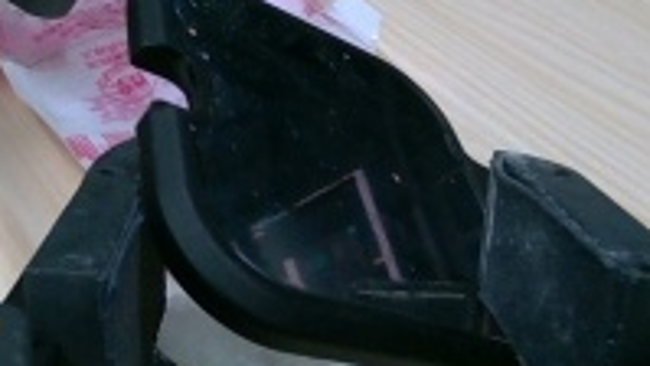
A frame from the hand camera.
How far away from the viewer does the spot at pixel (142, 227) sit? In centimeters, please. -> ~8.2 cm
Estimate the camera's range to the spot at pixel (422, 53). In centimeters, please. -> ~32.6 cm
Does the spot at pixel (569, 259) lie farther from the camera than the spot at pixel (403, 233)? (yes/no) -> no
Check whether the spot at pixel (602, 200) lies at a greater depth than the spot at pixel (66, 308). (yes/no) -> yes
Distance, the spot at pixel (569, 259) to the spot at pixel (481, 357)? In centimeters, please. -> ~2.4 cm
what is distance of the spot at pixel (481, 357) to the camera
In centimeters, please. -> ~9.9 cm
